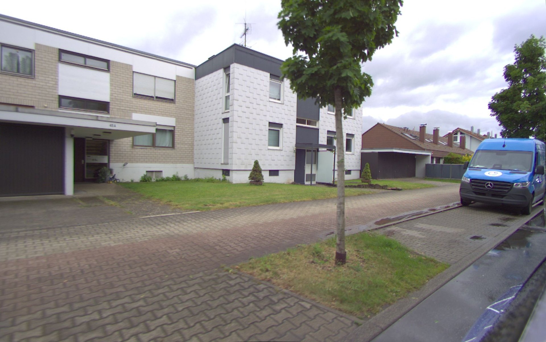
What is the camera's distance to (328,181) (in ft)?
63.5

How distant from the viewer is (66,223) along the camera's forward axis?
5667mm

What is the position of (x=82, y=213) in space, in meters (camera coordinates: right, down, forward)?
(-4.52, 1.05, 6.81)

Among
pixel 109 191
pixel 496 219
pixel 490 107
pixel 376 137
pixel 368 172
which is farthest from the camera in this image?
pixel 376 137

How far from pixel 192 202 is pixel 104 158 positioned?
9.47 metres

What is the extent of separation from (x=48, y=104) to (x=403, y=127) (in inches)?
1542

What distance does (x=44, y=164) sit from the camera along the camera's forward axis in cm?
921

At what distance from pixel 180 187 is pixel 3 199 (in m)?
5.57

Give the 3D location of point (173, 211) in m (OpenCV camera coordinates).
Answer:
(-2.52, 1.09, 7.43)

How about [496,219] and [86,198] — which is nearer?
[496,219]

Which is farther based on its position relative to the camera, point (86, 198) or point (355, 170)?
point (355, 170)

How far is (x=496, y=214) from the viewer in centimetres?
886

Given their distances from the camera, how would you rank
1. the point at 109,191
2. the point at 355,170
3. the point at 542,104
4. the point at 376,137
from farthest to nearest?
the point at 376,137, the point at 355,170, the point at 542,104, the point at 109,191

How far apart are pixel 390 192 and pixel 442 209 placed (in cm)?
423

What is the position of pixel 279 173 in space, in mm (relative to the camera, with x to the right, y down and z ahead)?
(620, 350, 17413)

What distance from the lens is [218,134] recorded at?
16.2m

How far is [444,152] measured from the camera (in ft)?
114

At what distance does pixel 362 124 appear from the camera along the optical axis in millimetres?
23174

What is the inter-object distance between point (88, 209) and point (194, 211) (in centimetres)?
276

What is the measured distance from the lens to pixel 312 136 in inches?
757

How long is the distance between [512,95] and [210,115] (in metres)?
16.3

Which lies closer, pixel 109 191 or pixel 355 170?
pixel 109 191

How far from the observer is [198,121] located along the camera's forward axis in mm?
18040
